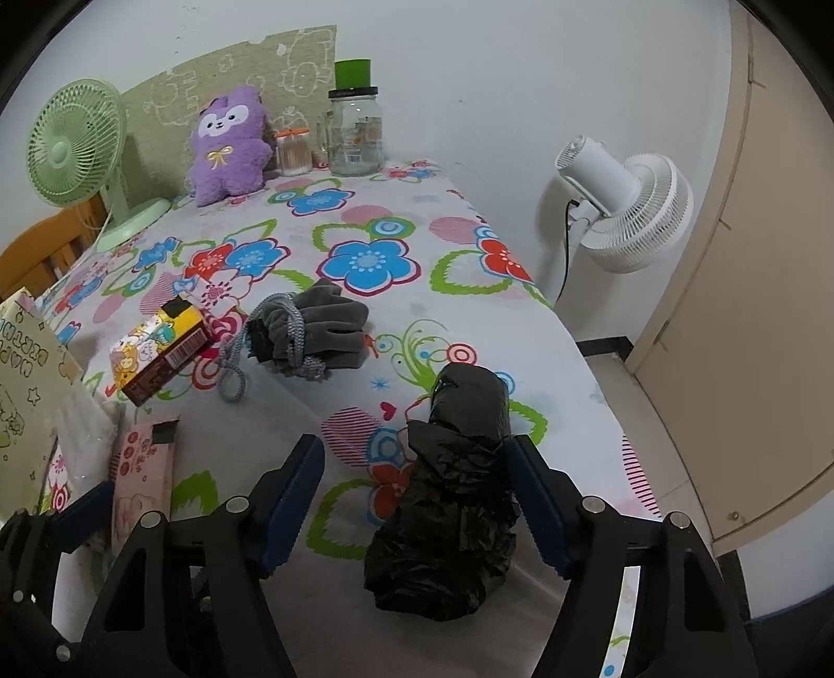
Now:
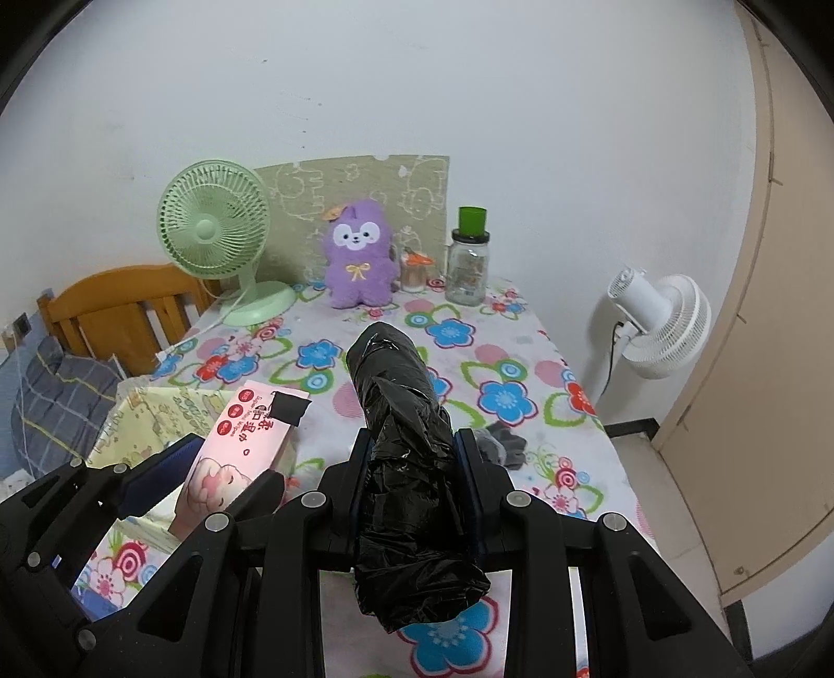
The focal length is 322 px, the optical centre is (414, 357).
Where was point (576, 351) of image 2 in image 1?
[524, 248]
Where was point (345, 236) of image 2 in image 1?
[209, 125]
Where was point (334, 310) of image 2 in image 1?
[198, 208]
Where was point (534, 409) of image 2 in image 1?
[414, 270]
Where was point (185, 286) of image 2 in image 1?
[76, 229]
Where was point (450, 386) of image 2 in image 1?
[287, 254]
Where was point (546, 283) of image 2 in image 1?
[475, 160]
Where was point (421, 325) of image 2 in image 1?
[285, 200]
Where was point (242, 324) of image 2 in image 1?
[110, 247]
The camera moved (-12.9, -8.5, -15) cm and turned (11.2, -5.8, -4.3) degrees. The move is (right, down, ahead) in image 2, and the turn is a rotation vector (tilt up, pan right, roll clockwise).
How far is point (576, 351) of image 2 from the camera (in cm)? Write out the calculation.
In image 1: (524, 248)
Lens distortion: too large to triangulate
Depth ≈ 88.9 cm
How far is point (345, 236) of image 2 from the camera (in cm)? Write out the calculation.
In image 1: (209, 125)
Lens distortion: too large to triangulate
Depth ≈ 57.8 cm
